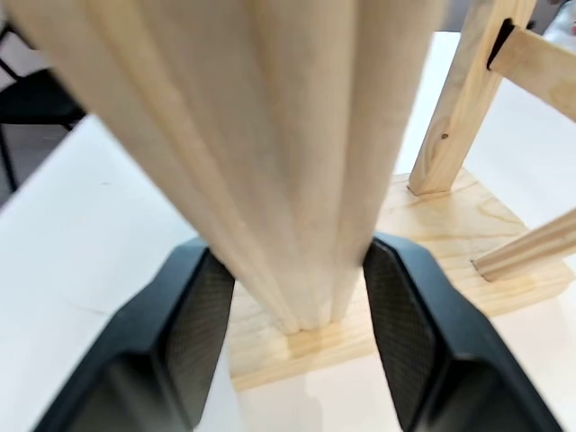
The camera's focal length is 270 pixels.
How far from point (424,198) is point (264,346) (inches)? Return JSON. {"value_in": 7.0}
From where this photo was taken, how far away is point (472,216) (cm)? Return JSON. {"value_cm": 22.2}
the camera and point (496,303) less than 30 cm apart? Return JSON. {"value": true}
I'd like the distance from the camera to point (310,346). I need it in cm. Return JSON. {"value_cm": 15.6}
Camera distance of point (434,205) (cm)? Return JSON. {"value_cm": 23.0}
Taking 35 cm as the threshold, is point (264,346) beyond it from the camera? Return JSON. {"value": false}
